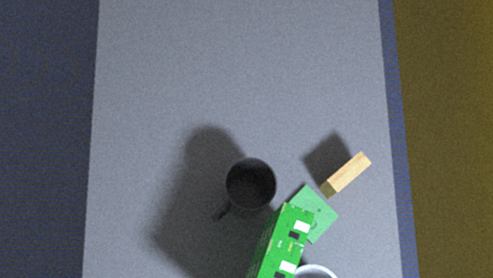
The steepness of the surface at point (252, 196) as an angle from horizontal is 0 deg.
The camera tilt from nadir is 15 deg.
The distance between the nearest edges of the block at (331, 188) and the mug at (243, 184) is 89mm.
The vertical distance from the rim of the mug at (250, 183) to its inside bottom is 108mm.
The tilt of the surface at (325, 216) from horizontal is 0 deg.
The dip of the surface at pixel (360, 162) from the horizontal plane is 0 deg.
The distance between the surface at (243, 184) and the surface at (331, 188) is 156mm.
